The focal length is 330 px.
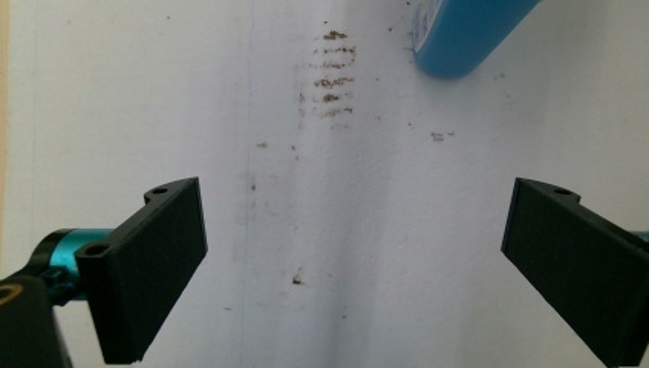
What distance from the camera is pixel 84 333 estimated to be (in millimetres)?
261

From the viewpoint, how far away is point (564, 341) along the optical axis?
226 millimetres

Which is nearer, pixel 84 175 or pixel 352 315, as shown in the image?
pixel 352 315

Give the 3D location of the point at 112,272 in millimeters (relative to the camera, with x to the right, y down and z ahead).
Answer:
(-40, 17, 63)

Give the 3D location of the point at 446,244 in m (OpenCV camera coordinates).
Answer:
(0.085, 0.043, 0.233)

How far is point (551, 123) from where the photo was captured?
0.225 metres

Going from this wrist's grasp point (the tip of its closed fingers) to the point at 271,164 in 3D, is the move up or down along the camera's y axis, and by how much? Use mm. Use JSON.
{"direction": "up", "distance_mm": 21}

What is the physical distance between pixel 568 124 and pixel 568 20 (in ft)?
0.232

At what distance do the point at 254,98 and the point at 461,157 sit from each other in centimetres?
15.5

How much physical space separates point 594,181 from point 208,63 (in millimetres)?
286

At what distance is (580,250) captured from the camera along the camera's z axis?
7.4 cm

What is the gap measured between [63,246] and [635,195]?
0.304 metres

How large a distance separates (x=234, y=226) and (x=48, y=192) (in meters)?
0.158

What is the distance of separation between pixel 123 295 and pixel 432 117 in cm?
21.5

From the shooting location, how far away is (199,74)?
25.1 centimetres

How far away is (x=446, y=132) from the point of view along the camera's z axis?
0.233m

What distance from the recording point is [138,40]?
0.841 feet

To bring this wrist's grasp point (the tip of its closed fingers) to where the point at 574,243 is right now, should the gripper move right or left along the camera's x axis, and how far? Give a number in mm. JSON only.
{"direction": "right", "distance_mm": 48}

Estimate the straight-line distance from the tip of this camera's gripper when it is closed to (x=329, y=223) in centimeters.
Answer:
13.0

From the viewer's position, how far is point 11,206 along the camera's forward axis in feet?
0.882

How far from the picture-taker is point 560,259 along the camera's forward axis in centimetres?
8.0

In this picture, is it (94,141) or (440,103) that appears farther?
(94,141)

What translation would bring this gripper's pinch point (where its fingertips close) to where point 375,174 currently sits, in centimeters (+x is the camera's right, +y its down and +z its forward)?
(2.7, -1.4, 12.4)

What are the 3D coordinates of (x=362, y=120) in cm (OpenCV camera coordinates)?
(2.7, -4.5, 23.9)
